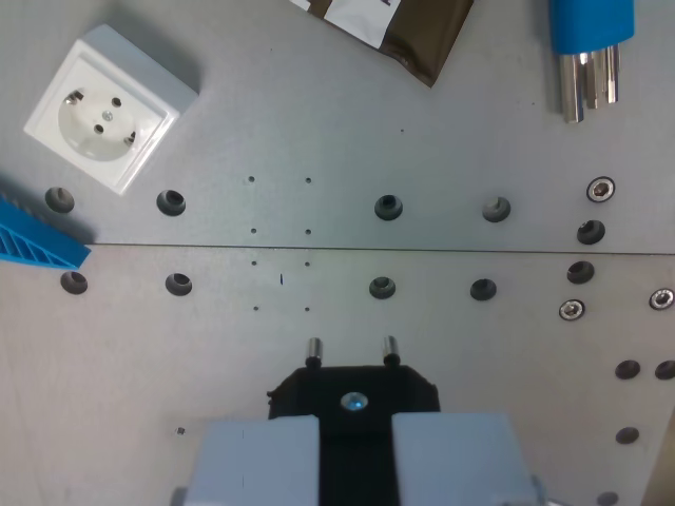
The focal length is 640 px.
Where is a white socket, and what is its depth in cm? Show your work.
Location: (111, 104)
Edge pixels: (67, 159), (147, 56)
Size in the image = √((147 - 67)² + (159 - 56)²) = 130 px
Real size ≈ 7.3 cm
Depth = focal length · real size / size in the image = 640 · 7.3 / 130 = 35.9 cm
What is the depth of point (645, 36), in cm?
37.0
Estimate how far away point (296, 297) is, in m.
0.443
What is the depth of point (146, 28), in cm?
36.0
